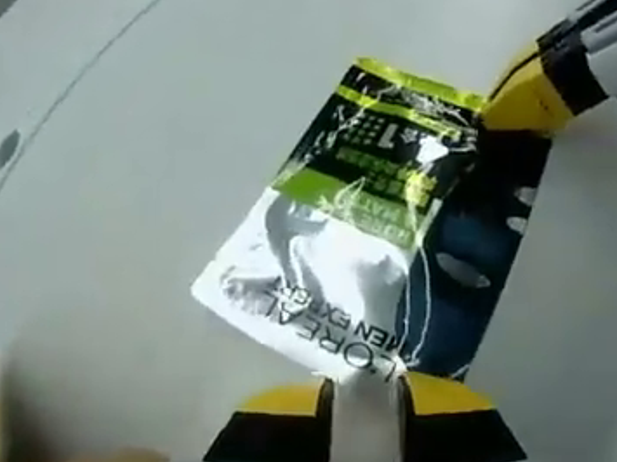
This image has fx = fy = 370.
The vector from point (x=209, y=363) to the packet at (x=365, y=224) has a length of 9.5 cm.
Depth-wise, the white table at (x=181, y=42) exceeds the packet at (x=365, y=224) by 8.1 cm.
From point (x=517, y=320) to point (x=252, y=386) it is 11.6 cm.
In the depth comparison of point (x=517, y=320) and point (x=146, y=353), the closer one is point (x=517, y=320).
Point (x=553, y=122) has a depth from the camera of 13.3 cm.
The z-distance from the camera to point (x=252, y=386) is 14.8 cm.
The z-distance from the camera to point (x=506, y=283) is 14.1 cm.
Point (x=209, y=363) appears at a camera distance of 15.5 cm.
